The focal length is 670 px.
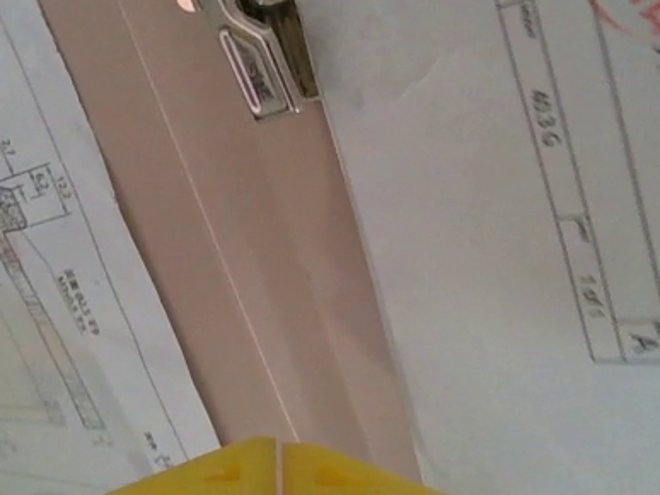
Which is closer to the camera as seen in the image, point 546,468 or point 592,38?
point 592,38

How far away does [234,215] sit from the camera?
0.428 feet

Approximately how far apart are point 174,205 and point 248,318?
0.028m

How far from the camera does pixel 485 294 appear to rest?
0.375ft

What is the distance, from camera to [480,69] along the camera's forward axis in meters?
0.099

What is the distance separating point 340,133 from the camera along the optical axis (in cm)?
11.3

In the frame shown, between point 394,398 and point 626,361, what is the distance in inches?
1.69

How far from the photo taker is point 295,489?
3.00 inches

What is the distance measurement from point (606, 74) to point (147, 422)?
0.136m

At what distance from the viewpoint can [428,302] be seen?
120 millimetres

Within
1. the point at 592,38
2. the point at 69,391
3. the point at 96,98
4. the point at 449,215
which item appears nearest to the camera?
the point at 592,38

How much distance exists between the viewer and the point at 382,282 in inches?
4.81

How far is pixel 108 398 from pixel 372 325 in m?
0.087

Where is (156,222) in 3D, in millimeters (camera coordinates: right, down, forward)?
(-37, -5, 141)

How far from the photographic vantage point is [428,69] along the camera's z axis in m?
0.102

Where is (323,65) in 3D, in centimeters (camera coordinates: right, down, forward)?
(-0.1, -3.0, 10.9)

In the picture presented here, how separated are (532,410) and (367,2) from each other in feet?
0.243

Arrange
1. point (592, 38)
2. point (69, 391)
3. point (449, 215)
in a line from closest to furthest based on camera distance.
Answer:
point (592, 38) < point (449, 215) < point (69, 391)

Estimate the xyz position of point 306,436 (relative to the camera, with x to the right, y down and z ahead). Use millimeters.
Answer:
(-5, 41, 149)

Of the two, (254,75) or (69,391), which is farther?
(69,391)

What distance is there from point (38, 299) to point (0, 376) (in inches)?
1.67

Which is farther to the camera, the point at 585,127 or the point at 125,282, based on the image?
the point at 125,282

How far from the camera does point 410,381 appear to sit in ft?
0.424
